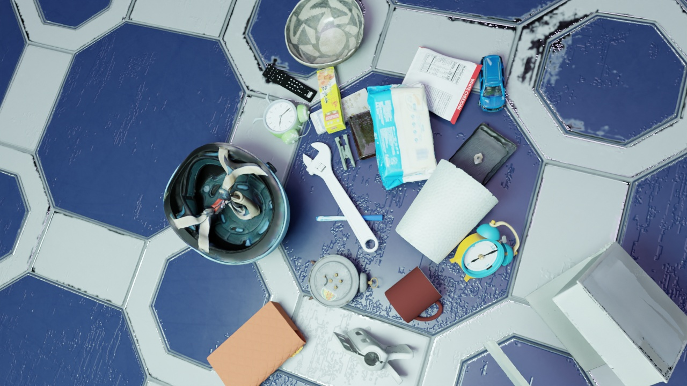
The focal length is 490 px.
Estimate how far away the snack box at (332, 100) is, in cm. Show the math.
Endpoints: (325, 68), (335, 132)
True size ~ 14.1 cm
Apparent size = sqrt((335 - 325)**2 + (132 - 68)**2) = 65 px
Distance = focal length * true size / apparent size = 490 * 14.1 / 65 = 106.3 cm
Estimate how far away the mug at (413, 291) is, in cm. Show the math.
Endpoints: (402, 277), (435, 318)
True size ~ 10.1 cm
Apparent size = sqrt((435 - 402)**2 + (318 - 277)**2) = 53 px
Distance = focal length * true size / apparent size = 490 * 10.1 / 53 = 93.4 cm
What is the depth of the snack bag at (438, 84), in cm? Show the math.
Endpoints: (408, 67), (468, 95)
True size ~ 13.8 cm
Apparent size = sqrt((468 - 408)**2 + (95 - 67)**2) = 66 px
Distance = focal length * true size / apparent size = 490 * 13.8 / 66 = 102.5 cm
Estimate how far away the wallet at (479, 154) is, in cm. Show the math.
Endpoints: (500, 134), (467, 173)
True size ~ 10.3 cm
Apparent size = sqrt((500 - 467)**2 + (173 - 134)**2) = 51 px
Distance = focal length * true size / apparent size = 490 * 10.3 / 51 = 99.0 cm
